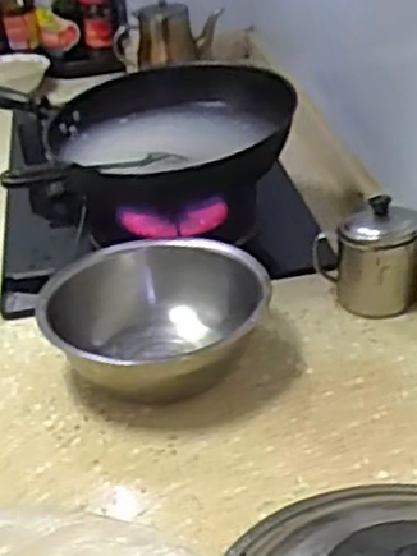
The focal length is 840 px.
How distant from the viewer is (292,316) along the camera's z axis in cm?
98.5

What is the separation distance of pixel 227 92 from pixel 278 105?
0.079 meters

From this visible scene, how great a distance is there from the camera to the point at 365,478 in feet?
2.455

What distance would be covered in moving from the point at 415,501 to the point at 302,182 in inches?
28.69

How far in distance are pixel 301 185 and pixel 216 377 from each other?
20.58 inches

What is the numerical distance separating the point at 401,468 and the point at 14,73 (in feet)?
4.135

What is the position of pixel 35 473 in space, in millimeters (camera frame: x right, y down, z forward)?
(-166, 187, 783)

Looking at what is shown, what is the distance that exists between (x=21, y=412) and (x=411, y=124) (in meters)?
1.016

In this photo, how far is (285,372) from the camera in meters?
0.899

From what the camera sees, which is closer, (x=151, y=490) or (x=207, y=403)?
(x=151, y=490)

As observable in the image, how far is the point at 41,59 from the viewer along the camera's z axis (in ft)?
5.690

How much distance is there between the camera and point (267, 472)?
0.767m

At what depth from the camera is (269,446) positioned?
79.4cm

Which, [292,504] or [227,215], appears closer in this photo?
[292,504]

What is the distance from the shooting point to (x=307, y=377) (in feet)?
2.901

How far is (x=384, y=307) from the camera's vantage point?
973 millimetres

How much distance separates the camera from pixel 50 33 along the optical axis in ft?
5.889

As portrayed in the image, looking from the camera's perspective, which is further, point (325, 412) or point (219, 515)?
point (325, 412)

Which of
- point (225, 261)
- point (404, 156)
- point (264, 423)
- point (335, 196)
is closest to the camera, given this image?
point (264, 423)

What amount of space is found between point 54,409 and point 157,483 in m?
0.164

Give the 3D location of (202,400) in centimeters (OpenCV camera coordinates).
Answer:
(-0.6, 12.9, 86.8)

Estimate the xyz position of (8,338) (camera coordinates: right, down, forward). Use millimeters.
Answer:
(-238, 72, 994)

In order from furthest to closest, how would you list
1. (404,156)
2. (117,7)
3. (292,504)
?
(117,7), (404,156), (292,504)
